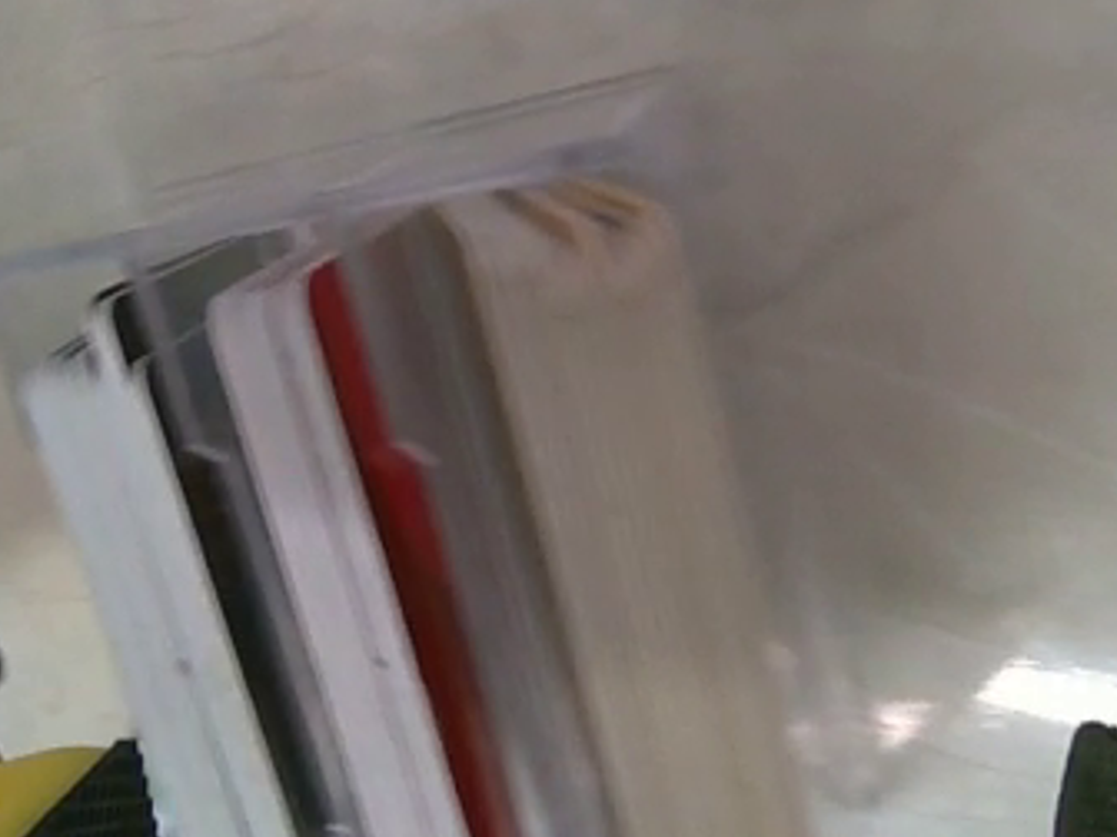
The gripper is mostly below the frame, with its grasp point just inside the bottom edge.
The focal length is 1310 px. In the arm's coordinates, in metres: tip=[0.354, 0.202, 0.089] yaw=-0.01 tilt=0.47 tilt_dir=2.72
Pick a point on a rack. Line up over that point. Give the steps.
Rack: at (440, 619)
Where the gripper would land: (638, 768)
Offset right in the image ≈ -0.025 m
Offset up in the image ≈ 0.001 m
Image right, in the arm's axes = (cos(yaw), sin(yaw)) = (cos(-0.01), sin(-0.01)) = (1.000, -0.010)
Image up, in the arm's axes = (-sin(yaw), cos(yaw)) = (0.010, 1.000)
Move = offset right × image right + offset up × image up = -0.025 × (1.000, -0.010) + 0.001 × (0.010, 1.000) = (-0.025, 0.001) m
Goal = tip + move = (0.354, 0.202) + (-0.025, 0.001) = (0.329, 0.203) m
Distance to move = √((-0.025)² + 0.001²) = 0.025 m
Lined up before moving (within 0.02 m)? 0.025 ≥ 0.02, so no
